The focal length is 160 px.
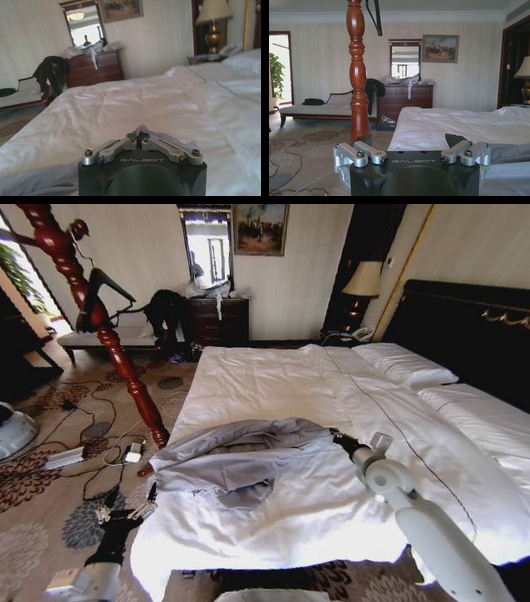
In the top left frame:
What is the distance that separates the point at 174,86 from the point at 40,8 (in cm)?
331.9

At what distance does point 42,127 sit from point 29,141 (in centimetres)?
15.2

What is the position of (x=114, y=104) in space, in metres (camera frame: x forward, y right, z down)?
(1.077, -0.099, 0.035)

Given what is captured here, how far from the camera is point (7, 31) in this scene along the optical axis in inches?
129.17

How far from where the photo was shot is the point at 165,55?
3.50 metres

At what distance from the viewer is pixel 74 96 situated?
1.44 meters

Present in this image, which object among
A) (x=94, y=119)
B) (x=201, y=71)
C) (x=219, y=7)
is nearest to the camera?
(x=94, y=119)

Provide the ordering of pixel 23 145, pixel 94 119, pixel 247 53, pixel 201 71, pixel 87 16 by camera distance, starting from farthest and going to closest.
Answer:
pixel 87 16, pixel 247 53, pixel 201 71, pixel 94 119, pixel 23 145

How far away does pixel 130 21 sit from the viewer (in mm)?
3250

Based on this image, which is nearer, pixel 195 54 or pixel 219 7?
pixel 219 7

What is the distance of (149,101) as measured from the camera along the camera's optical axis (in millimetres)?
1011

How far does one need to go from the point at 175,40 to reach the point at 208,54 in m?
1.35

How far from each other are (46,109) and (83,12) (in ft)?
8.62

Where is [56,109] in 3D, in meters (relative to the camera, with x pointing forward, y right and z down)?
(1.191, -0.540, 0.078)

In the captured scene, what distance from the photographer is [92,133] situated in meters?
0.76

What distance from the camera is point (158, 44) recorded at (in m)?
3.41

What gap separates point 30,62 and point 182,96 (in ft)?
11.93

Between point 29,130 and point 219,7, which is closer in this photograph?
point 29,130

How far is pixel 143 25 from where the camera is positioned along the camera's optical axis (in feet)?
10.77

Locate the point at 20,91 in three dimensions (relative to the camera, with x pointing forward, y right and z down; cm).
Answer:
(355.0, -243.3, -17.8)

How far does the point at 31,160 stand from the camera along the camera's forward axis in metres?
0.64

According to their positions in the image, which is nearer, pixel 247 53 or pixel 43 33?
pixel 247 53

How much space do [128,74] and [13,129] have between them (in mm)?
2408
